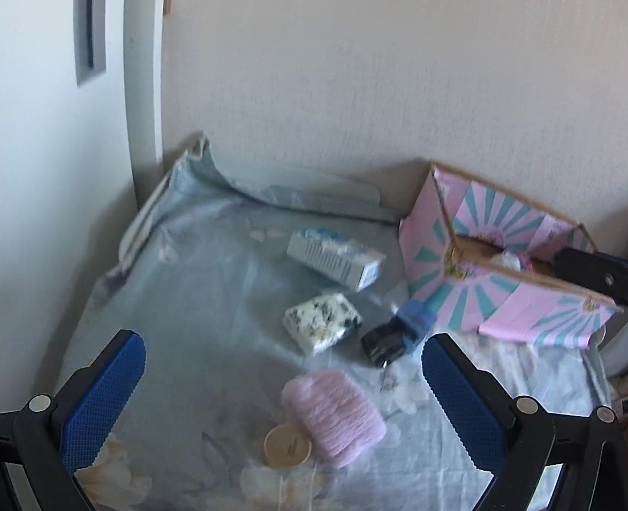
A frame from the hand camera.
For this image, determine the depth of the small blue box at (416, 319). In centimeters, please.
32.1 cm from the camera.
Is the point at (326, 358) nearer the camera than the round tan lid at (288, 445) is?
No
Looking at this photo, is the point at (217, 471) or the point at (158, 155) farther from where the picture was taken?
It would be the point at (158, 155).
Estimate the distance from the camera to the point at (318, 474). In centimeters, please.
It's roughly 23.1 cm from the lens.
